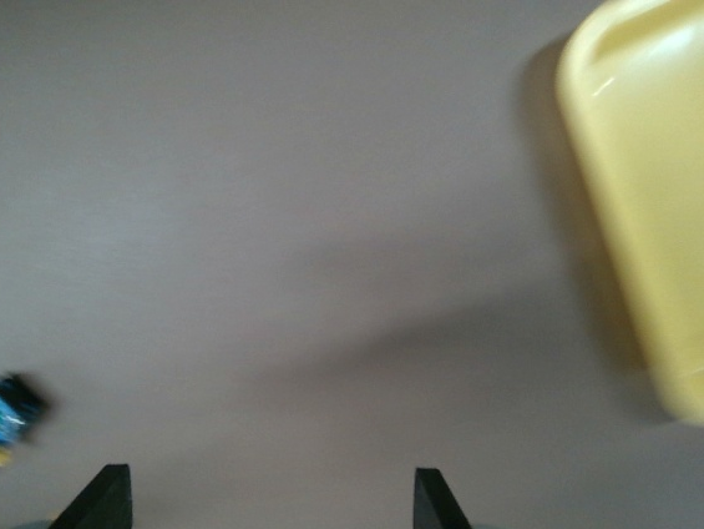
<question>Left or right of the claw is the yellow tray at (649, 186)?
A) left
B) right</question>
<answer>B</answer>
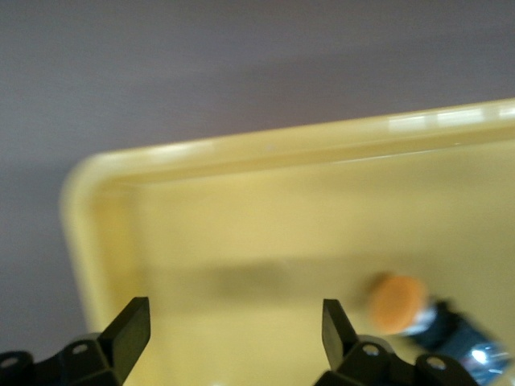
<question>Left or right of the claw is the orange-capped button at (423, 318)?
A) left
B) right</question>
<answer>B</answer>
